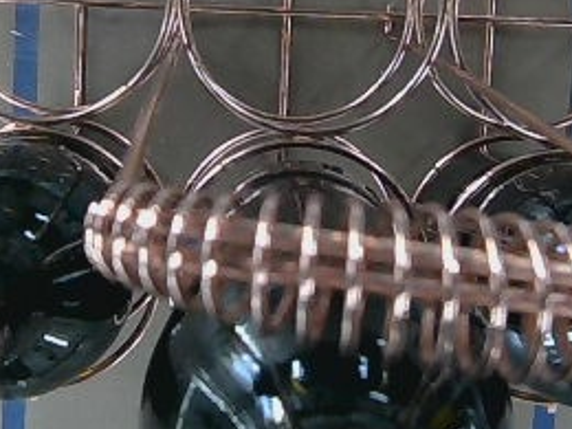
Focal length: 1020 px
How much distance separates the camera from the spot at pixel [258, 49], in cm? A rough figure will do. The camera is 43 cm from the spot at pixel [258, 49].
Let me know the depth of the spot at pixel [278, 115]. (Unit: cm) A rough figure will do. Approximately 44 cm.
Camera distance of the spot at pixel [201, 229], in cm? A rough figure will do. 12 cm, roughly.
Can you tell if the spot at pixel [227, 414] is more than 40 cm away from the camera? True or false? False.
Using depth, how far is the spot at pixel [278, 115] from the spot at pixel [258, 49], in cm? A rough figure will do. My estimate is 3 cm.
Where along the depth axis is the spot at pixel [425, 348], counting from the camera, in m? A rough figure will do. Approximately 0.12 m.
